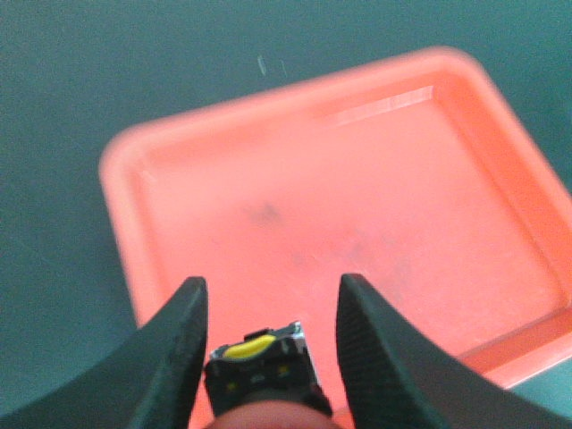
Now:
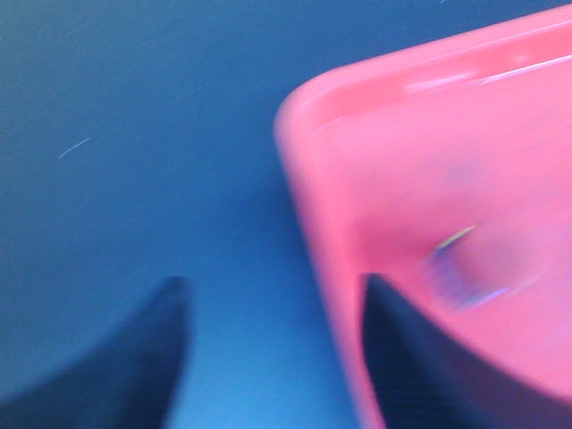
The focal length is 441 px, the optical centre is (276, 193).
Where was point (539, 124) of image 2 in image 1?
[314, 167]
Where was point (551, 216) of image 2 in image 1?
[325, 245]
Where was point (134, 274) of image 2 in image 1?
out of view
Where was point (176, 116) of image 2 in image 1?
out of view
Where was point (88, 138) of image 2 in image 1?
out of view
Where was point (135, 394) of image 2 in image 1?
on the gripper
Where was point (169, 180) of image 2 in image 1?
out of view
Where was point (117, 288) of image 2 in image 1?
out of view
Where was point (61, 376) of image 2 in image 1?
on the gripper
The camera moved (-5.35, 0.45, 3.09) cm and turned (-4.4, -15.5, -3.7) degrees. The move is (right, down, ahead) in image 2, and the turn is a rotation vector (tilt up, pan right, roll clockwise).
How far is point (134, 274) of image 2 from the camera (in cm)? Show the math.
In image 1: out of view, so can't triangulate
Depth ≈ 32.3 cm
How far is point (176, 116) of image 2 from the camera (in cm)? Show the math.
In image 1: out of view, so can't triangulate
Depth ≈ 35.9 cm
